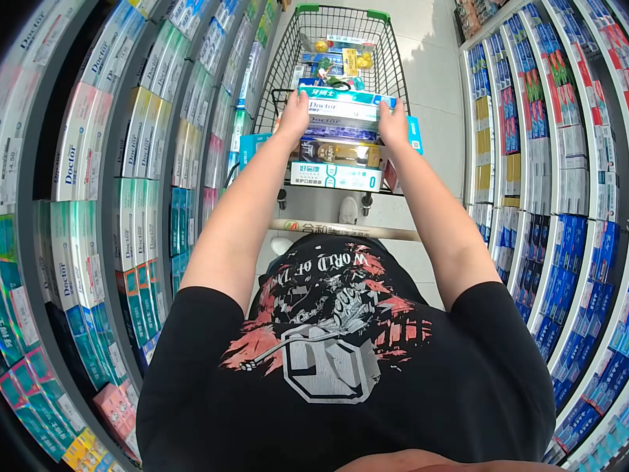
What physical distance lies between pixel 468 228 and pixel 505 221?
114.2 cm

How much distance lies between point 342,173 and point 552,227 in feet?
3.292

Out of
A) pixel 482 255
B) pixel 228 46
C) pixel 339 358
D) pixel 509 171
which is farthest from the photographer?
pixel 509 171

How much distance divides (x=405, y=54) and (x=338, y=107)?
4.805ft

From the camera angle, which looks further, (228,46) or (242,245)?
(228,46)

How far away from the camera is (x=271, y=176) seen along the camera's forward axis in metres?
0.379

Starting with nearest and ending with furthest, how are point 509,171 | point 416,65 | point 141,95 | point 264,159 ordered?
point 264,159
point 141,95
point 509,171
point 416,65

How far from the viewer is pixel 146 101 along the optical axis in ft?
1.458

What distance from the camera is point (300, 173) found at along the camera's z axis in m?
0.549

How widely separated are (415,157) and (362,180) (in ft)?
0.548

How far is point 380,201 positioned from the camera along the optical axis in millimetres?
1386

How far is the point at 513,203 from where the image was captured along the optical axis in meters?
0.988

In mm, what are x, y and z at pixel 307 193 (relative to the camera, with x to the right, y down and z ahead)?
(-41, -252, 1420)

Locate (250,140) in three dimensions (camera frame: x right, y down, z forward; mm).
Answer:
(-161, -236, 554)

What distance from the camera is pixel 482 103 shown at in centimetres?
113.0

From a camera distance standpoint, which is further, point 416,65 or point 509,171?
point 416,65

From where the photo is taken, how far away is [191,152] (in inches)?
30.75

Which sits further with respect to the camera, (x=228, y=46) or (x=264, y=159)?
(x=228, y=46)

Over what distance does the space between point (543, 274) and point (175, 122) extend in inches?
61.69

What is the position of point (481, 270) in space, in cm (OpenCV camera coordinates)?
(22.4, 4.7, 26.7)

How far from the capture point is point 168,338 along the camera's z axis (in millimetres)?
198

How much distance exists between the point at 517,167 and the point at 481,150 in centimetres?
33.3

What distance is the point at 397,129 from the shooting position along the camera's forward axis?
0.423 metres
